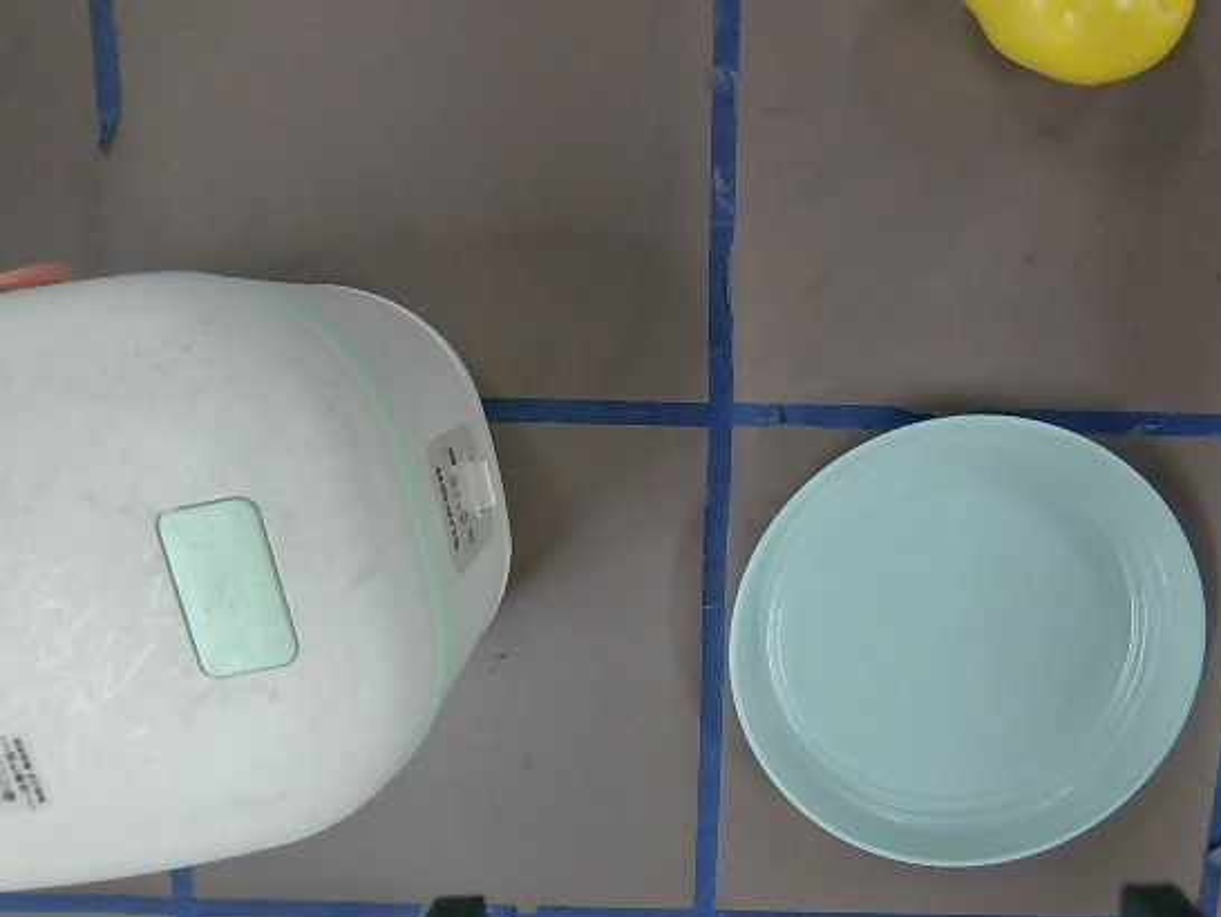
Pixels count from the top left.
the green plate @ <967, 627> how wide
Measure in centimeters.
20.3
